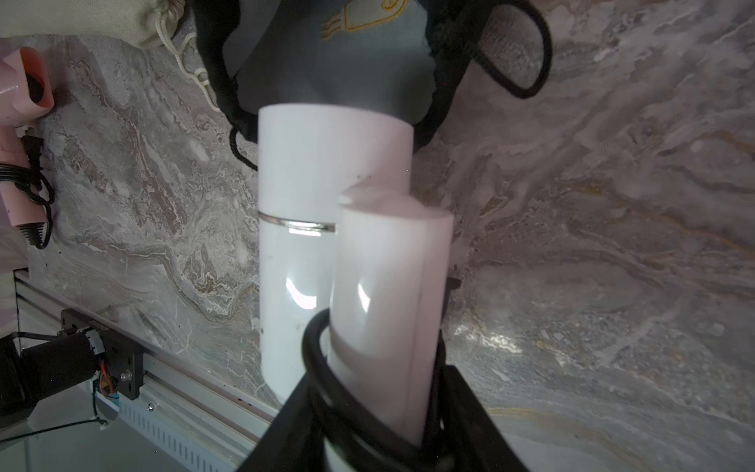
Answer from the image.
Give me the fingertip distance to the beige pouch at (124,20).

I'd put it at 33.9 cm.

